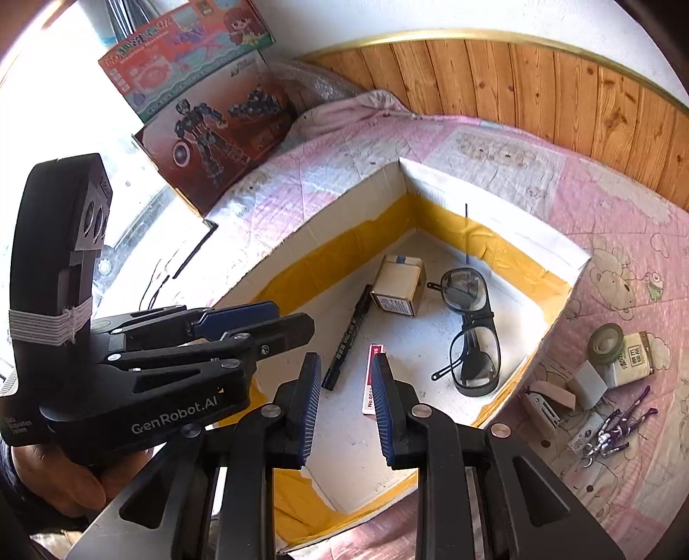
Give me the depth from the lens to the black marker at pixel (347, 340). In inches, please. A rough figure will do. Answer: 12 inches
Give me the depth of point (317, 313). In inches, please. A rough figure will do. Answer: 13 inches
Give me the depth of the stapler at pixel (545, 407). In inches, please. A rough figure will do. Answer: 7 inches
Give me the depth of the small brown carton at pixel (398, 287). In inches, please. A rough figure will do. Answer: 11 inches
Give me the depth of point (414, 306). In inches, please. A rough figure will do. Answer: 11 inches
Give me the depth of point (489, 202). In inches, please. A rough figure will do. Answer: 8 inches
